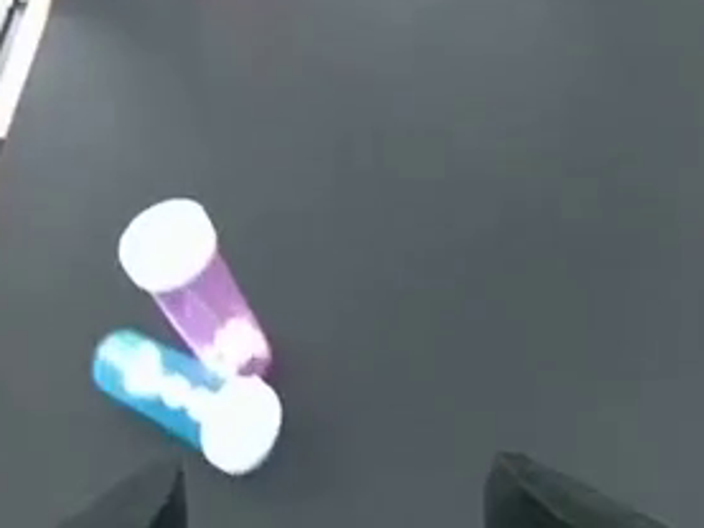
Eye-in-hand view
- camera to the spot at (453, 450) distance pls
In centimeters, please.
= 22.5
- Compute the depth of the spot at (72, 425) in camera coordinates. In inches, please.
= 10.5
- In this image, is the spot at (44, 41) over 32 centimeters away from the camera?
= Yes.
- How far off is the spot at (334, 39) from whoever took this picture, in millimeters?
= 373
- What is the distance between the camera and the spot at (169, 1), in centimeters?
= 44.1
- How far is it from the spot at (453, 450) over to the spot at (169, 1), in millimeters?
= 314
